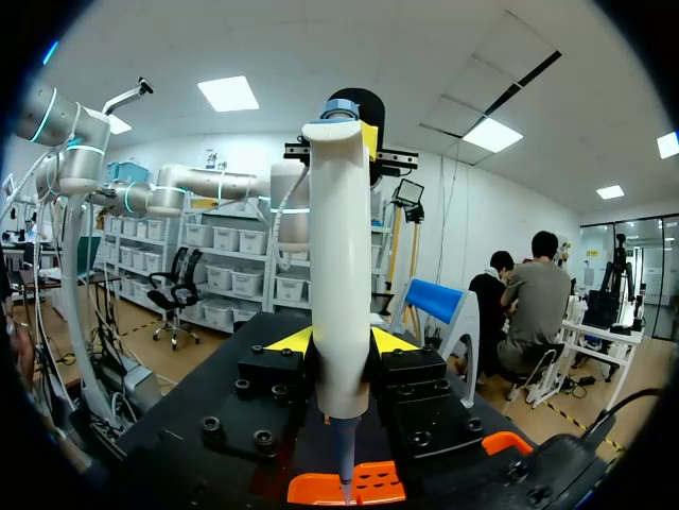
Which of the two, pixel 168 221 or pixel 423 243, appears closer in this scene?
pixel 168 221

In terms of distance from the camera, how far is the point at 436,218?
9.258ft

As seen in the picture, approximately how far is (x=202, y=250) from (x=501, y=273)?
2918 millimetres

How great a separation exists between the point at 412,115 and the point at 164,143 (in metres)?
3.83

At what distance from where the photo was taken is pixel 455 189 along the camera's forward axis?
2871 mm

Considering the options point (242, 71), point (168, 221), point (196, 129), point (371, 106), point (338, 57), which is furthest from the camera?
point (196, 129)

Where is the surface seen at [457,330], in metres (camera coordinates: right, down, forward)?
(0.203, 0.147, 0.345)

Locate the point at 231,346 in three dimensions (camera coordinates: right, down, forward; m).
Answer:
(-0.337, 0.295, 0.566)

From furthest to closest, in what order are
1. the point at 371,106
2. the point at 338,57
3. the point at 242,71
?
the point at 242,71, the point at 338,57, the point at 371,106

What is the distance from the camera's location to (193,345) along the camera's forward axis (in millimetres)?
1687

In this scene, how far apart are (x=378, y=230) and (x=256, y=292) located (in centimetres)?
139.4

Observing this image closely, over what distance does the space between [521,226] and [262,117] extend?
4.32 m

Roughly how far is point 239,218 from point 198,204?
543mm

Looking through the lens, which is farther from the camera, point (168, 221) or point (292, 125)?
point (292, 125)

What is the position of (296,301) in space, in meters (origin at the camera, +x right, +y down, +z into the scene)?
(-0.478, 0.527, 2.176)

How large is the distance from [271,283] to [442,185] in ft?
8.37

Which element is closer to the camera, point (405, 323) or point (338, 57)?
point (338, 57)

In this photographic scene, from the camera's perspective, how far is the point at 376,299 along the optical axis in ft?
4.85

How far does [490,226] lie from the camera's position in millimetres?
2901

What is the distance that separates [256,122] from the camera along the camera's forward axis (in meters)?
2.46

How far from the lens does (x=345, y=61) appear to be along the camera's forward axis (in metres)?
1.39

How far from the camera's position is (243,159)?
2.67 meters

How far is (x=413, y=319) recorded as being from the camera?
2361 mm
